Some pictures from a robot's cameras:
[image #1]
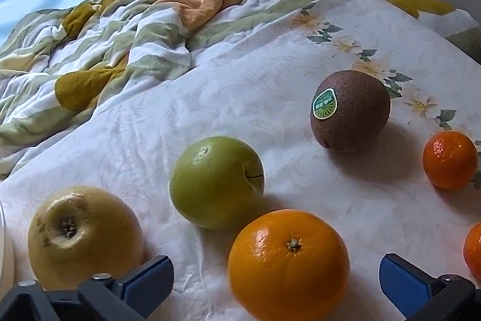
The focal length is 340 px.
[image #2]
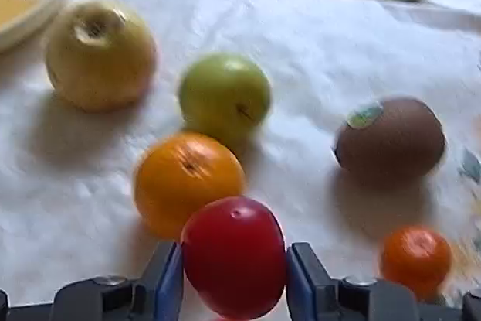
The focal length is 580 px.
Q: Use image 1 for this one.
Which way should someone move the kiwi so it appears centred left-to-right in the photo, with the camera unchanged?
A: left
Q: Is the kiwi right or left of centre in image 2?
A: right
